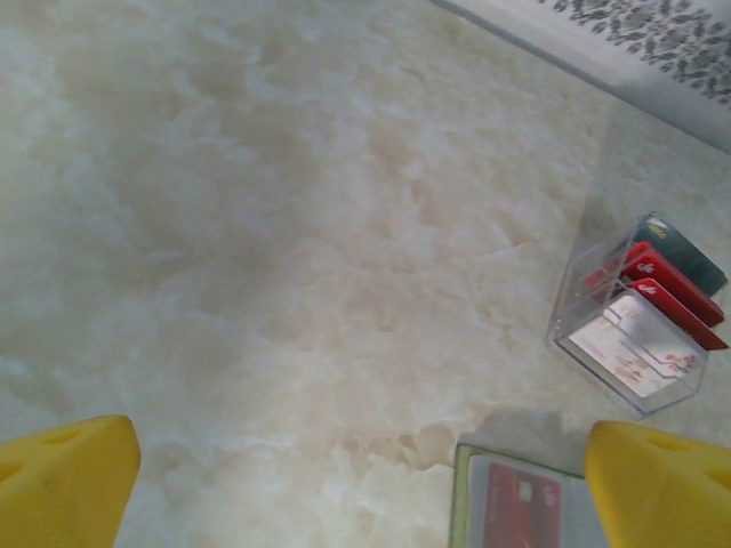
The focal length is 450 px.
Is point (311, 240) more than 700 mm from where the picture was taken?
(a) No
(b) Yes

a

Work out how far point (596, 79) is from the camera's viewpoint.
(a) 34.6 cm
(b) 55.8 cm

b

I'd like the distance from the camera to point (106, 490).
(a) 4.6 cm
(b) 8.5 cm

b

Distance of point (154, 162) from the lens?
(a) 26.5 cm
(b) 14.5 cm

a

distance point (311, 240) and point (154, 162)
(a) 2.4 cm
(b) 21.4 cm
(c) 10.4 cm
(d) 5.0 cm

c

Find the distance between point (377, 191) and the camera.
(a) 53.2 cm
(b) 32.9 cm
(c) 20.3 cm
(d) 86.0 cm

b

